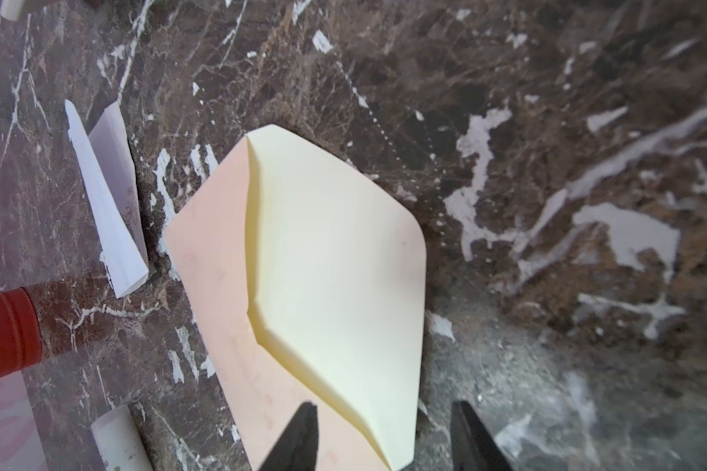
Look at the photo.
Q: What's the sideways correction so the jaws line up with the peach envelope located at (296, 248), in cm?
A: left 4cm
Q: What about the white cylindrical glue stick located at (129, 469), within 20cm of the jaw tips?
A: no
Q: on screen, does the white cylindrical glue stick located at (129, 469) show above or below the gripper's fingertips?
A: below
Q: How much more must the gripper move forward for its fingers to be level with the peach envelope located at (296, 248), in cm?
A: roughly 8cm
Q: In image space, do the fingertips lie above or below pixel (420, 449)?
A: above
